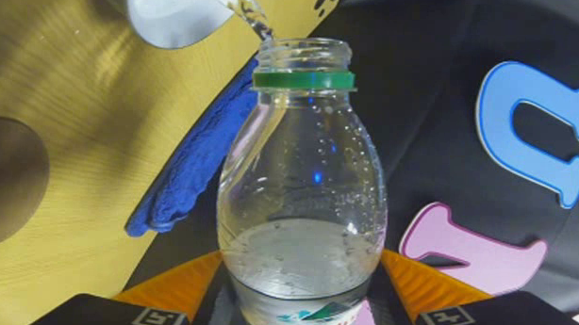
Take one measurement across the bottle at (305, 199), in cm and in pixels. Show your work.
Real span ≈ 6.2 cm
Opposite edges: (217, 199), (385, 199)
Span in pixels = 385 - 217 = 168 px
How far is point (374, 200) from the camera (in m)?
0.10
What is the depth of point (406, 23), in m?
0.52
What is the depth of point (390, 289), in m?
0.10
